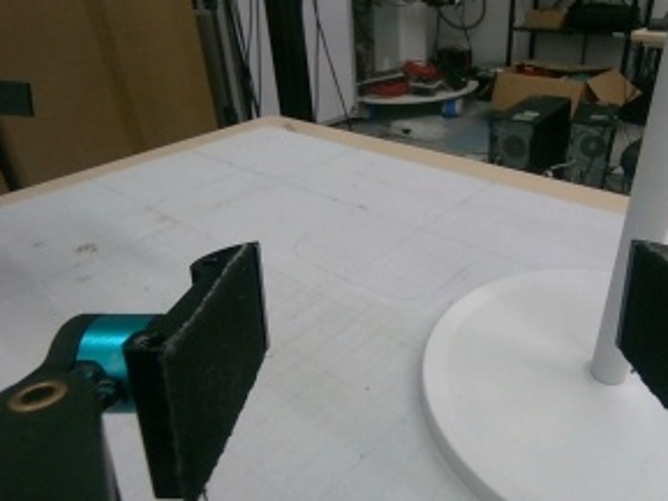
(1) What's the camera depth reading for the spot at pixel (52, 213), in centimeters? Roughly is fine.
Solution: Around 55 centimetres
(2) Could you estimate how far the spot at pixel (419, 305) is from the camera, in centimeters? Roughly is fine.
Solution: Around 35 centimetres
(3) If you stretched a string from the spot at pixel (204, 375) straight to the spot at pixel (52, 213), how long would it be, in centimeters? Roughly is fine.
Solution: Around 55 centimetres
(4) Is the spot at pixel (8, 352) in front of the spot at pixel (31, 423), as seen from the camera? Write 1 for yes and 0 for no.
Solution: 0
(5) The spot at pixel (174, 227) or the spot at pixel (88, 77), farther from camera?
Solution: The spot at pixel (88, 77)
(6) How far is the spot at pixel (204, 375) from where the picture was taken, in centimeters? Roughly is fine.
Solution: Around 7 centimetres
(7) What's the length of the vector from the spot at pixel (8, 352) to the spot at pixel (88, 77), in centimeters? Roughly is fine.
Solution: Around 176 centimetres
